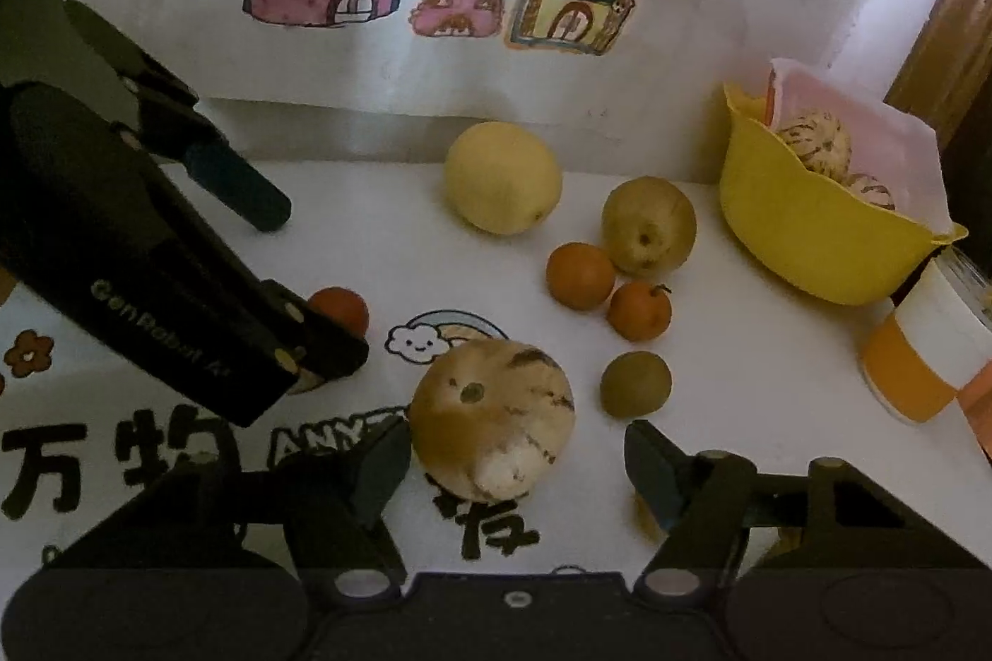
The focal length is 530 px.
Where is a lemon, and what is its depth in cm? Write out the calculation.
Pixel: (502, 175)
Edge pixels: (453, 143), (549, 212)
Size in the image = sqrt((549 - 453)^2 + (212 - 143)^2) = 118 px
Real size ≈ 5.9 cm
Distance from the camera = focal length * real size / size in the image = 530 * 5.9 / 118 = 26.5 cm
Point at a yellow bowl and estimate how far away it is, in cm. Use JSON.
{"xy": [848, 252], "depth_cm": 29.0}
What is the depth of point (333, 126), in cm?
25.7
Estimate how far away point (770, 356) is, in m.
0.28
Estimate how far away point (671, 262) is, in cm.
26.7
